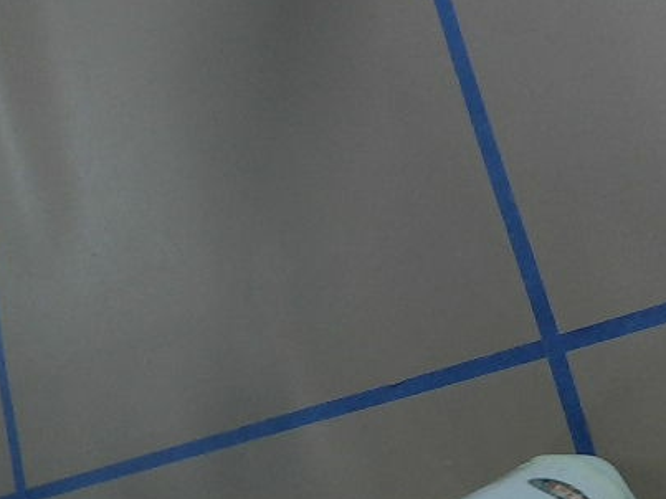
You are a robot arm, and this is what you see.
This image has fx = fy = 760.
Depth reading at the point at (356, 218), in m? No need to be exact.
0.46
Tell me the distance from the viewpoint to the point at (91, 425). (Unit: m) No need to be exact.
0.54
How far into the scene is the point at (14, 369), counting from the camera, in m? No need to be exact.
0.58
